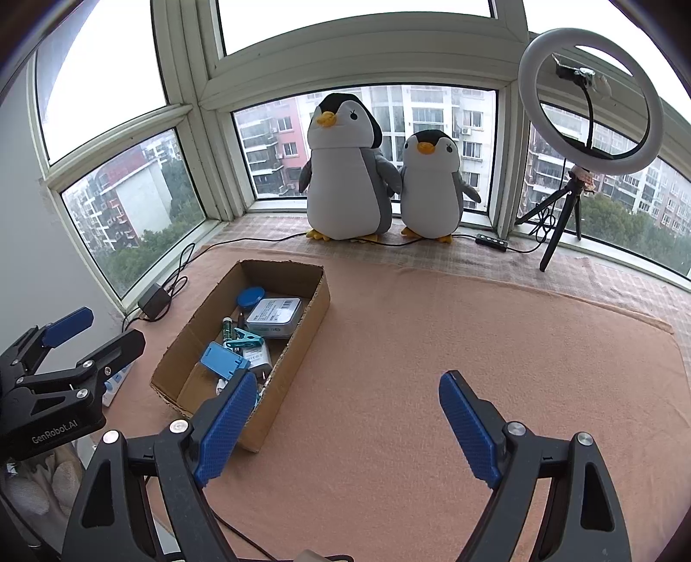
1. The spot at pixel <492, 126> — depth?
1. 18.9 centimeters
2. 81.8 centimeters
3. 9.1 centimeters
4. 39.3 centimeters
4. 39.3 centimeters
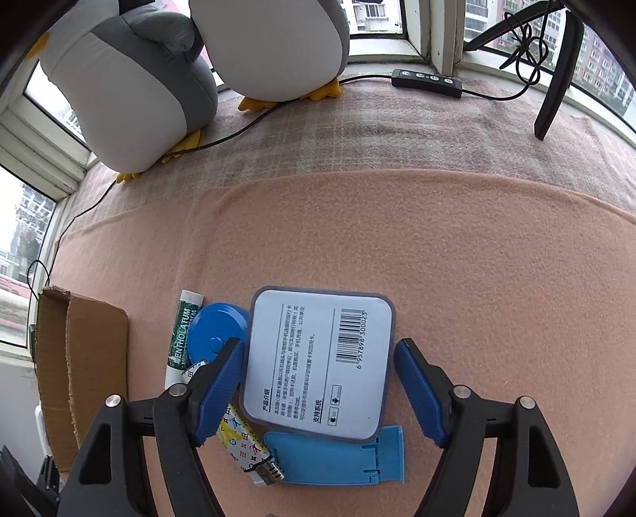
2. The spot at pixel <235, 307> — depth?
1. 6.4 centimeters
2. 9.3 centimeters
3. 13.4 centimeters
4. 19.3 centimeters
3. 13.4 centimeters
